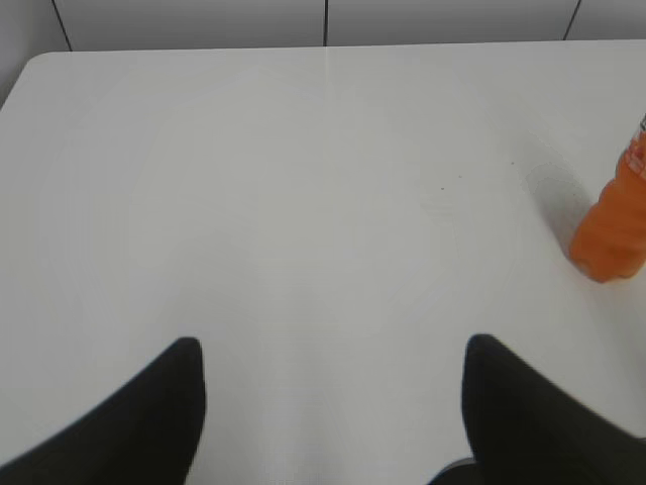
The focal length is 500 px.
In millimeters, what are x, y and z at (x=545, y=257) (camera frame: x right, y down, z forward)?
(207, 29, 464)

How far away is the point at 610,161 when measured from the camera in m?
0.561

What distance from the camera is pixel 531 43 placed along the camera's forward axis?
743 millimetres

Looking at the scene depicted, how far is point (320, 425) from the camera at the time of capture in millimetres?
355

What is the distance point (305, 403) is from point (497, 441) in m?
0.282

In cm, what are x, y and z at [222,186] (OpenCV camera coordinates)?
(-10.6, -4.2, 52.4)

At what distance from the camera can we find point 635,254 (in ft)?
1.363

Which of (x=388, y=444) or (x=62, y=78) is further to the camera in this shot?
(x=62, y=78)

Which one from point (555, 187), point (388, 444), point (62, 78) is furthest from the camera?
point (62, 78)

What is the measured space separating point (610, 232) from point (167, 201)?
40.9cm

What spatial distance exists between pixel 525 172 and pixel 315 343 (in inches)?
12.21

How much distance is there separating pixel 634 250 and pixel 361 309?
9.02 inches

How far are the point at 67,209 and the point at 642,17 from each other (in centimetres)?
86.8

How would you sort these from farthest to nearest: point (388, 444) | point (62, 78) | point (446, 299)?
point (62, 78) > point (446, 299) > point (388, 444)

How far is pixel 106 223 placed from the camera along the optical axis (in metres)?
0.486

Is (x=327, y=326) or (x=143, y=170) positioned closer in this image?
(x=327, y=326)

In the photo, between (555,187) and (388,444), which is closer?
(388,444)

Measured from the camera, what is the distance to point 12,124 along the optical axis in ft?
1.947

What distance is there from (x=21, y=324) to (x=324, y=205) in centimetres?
28.5

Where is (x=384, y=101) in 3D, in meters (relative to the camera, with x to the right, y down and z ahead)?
(0.078, -0.159, 0.636)

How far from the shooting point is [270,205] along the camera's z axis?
0.505 meters

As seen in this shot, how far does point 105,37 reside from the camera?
30.35 inches

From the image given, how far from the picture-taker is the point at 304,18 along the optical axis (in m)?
0.764
